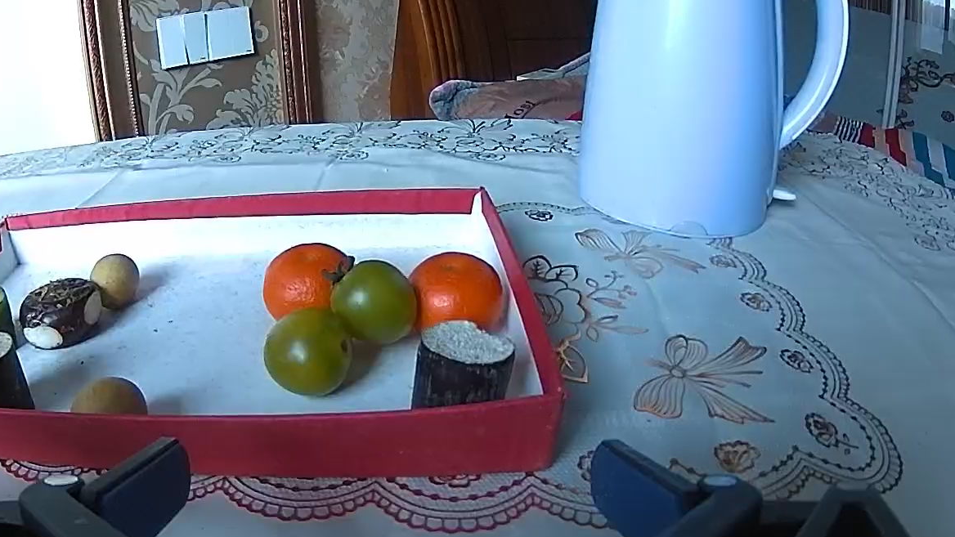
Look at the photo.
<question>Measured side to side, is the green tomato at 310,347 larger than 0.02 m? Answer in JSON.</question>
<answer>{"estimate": true}</answer>
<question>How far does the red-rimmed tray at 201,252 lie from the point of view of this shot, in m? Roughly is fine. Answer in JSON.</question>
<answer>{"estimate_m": 0.35}</answer>
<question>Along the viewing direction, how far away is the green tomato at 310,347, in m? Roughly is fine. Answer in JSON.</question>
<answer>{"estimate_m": 0.22}</answer>
